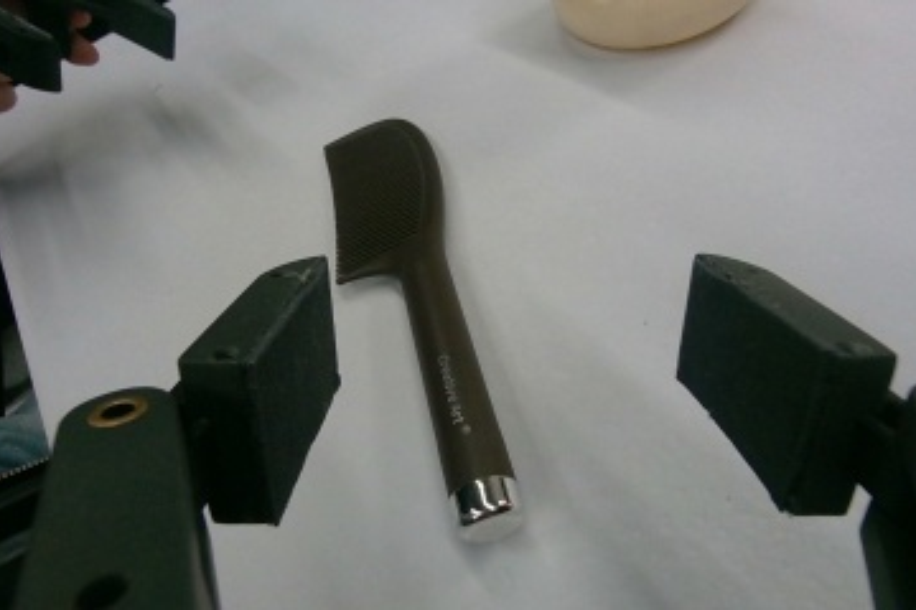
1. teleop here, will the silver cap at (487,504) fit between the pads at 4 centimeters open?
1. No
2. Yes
2
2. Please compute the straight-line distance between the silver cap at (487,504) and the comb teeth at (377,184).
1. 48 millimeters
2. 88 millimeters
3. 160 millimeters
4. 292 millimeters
3
